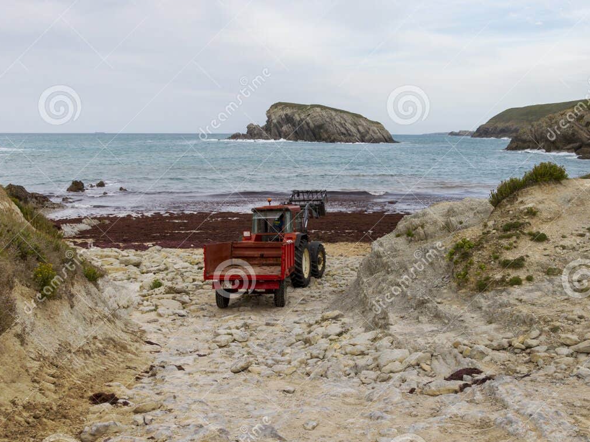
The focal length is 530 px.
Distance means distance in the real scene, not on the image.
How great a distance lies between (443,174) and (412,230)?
5155 cm

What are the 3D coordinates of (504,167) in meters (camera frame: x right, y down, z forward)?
(28.95, -7.33, 71.67)

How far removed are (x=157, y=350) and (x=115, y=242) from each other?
687 inches

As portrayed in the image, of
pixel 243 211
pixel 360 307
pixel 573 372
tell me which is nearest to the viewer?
pixel 573 372

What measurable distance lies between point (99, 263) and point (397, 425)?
51.7 feet

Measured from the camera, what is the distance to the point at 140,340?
11528 millimetres

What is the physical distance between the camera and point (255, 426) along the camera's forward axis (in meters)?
6.93

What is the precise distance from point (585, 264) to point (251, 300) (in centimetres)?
903

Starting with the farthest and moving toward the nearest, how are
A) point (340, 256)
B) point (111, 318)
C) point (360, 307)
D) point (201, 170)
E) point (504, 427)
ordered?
point (201, 170)
point (340, 256)
point (360, 307)
point (111, 318)
point (504, 427)

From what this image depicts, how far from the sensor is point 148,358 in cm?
1067

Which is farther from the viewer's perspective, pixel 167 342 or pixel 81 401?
pixel 167 342

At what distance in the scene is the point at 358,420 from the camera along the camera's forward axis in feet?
23.7

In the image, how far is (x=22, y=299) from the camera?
28.1ft

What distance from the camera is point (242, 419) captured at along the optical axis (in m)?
7.40

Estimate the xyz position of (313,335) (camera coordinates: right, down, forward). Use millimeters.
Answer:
(429, 2517, 11728)

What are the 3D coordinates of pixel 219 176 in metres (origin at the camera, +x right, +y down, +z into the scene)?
(-9.03, -5.35, 64.11)

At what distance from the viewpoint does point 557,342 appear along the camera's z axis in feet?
26.9

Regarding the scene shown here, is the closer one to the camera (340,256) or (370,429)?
(370,429)

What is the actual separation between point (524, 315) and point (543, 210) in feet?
14.0

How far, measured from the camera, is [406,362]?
910 cm

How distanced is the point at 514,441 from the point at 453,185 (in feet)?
161

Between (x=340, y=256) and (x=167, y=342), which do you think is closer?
(x=167, y=342)

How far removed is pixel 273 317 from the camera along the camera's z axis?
14057 millimetres
